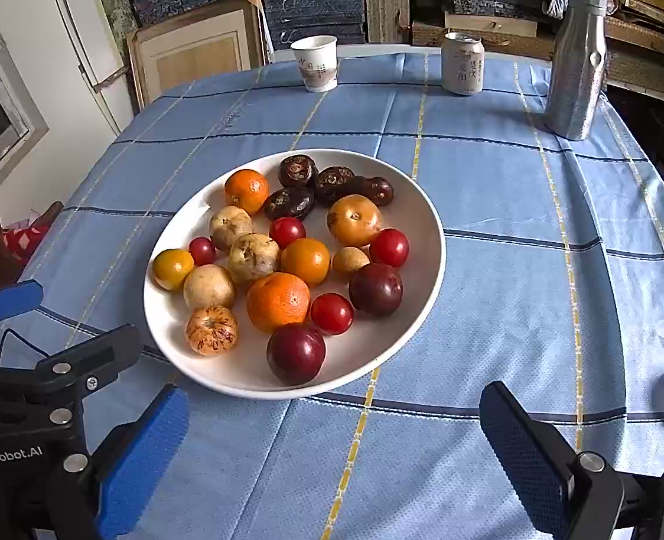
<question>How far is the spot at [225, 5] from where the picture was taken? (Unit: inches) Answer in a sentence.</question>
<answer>From where the picture was taken, the spot at [225, 5] is about 43 in away.</answer>
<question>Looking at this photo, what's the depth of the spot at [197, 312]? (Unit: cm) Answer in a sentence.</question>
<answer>From where the picture was taken, the spot at [197, 312] is about 26 cm away.</answer>
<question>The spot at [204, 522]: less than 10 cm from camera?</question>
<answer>no</answer>
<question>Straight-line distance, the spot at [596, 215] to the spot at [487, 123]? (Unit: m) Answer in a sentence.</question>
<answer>The estimated distance from the spot at [487, 123] to the spot at [596, 215] is 0.20 m.</answer>
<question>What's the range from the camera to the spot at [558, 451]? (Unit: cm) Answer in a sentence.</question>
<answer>The camera sees the spot at [558, 451] at a depth of 7 cm.</answer>
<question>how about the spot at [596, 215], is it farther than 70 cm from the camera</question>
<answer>no</answer>
